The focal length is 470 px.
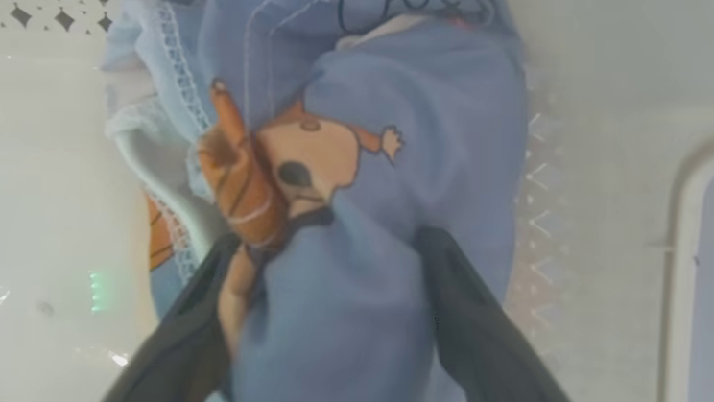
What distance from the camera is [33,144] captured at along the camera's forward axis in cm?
16.3

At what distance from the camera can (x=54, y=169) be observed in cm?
16.8

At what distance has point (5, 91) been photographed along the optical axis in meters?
0.152

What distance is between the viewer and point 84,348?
17.8cm

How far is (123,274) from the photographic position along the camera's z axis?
182mm

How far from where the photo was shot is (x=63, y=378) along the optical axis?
17.6 centimetres

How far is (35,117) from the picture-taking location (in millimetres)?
160

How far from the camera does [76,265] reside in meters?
0.175
